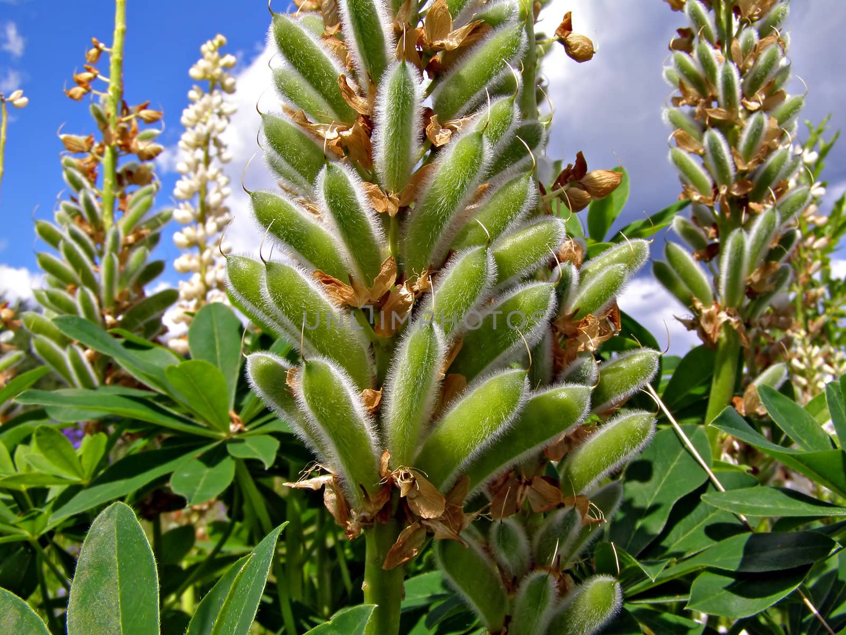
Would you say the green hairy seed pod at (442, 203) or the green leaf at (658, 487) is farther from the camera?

the green leaf

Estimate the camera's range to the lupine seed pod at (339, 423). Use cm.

20.9 centimetres

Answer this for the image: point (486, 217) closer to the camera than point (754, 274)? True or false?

true

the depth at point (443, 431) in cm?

21.5 centimetres

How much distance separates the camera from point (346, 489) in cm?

21.9 centimetres

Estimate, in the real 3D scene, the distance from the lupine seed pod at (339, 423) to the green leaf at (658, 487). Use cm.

12.6 centimetres

